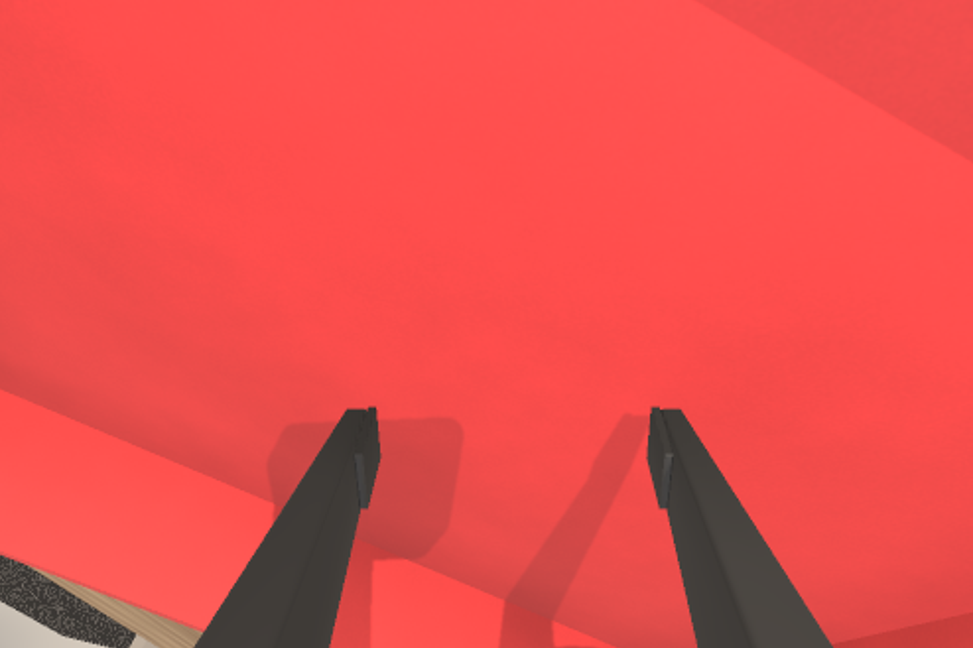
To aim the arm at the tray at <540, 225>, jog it 0.4 centimeters right and 4.1 centimeters up.
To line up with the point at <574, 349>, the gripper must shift right.
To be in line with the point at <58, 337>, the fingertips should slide 11.7 centimeters left.
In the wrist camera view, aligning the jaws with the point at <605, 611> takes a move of 2.9 centimeters right and 11.4 centimeters down.
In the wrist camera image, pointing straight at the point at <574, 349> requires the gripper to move up.
